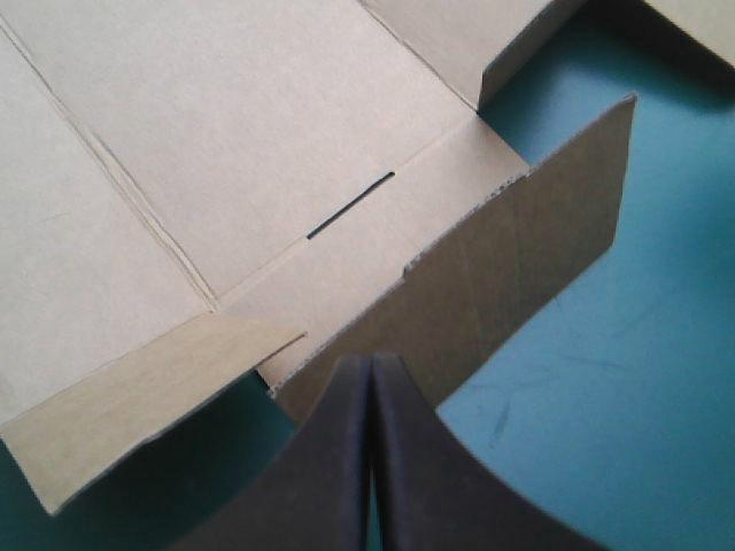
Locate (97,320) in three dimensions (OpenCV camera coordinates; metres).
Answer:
(-0.120, 0.033, 0.258)

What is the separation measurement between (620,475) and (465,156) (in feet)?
0.54

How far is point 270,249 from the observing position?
27.2 centimetres

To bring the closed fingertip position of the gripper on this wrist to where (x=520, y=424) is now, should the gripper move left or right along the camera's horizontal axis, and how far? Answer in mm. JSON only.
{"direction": "right", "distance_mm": 69}

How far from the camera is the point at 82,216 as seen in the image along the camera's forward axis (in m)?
0.27

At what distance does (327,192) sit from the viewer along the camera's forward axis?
28.2cm

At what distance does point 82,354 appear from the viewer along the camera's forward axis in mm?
253

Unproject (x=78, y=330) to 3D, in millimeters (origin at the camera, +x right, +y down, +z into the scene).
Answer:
(-127, 37, 257)

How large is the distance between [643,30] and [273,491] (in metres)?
0.34

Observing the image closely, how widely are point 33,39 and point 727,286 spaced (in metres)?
0.37

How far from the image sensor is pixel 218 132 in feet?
0.95

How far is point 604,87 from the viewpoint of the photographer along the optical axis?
1.020ft

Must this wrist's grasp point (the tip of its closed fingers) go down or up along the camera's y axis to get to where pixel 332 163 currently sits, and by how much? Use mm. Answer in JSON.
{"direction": "up", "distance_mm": 74}

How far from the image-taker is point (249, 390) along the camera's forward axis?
0.835 feet

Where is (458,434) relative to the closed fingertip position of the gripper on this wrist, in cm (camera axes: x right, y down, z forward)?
(4.1, 5.2, 13.3)

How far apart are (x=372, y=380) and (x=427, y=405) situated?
14 millimetres

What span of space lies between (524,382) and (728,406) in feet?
0.31

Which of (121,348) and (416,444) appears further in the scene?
(121,348)

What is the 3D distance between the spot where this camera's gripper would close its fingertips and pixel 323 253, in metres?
0.16

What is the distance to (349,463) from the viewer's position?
0.08 metres

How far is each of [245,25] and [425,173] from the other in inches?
5.04

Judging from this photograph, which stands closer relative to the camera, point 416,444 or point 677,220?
point 416,444

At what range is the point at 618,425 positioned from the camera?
258 mm

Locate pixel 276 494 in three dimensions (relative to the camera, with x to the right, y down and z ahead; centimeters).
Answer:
(-1.1, 3.0, 7.0)

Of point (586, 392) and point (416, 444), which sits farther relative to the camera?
point (586, 392)
